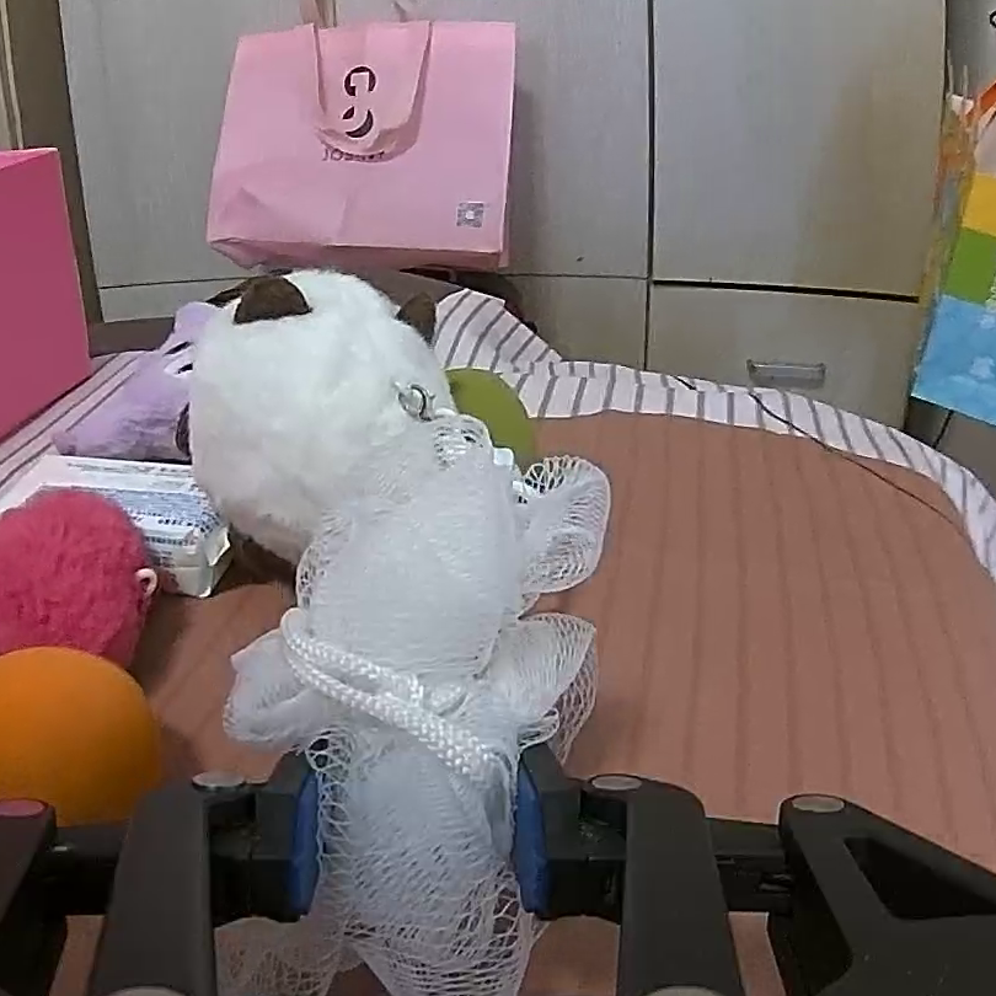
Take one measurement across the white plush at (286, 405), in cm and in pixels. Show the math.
Actual size ≈ 6.9 cm
Opposite edges: (203, 488), (392, 302)
Size in the image = sqrt((392 - 203)^2 + (488 - 302)^2) = 265 px
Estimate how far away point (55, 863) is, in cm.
8.6
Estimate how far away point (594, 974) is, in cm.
13.8
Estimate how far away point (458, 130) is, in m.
0.83
